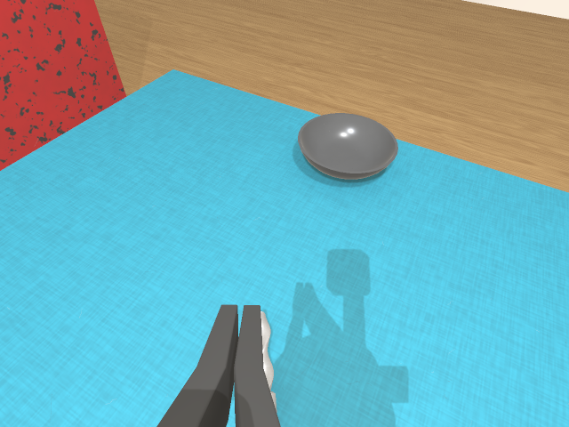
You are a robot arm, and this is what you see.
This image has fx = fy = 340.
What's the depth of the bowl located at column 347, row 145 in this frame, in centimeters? About 41.2 centimeters from the camera.
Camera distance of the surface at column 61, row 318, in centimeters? It's about 26.3 centimeters away.
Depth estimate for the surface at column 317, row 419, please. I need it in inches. It's roughly 8.7 inches from the lens.
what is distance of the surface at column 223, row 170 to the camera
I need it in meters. The depth is 0.382 meters.
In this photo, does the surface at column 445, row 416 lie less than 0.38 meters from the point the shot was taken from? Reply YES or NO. YES
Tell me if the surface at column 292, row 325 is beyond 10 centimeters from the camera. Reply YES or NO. YES
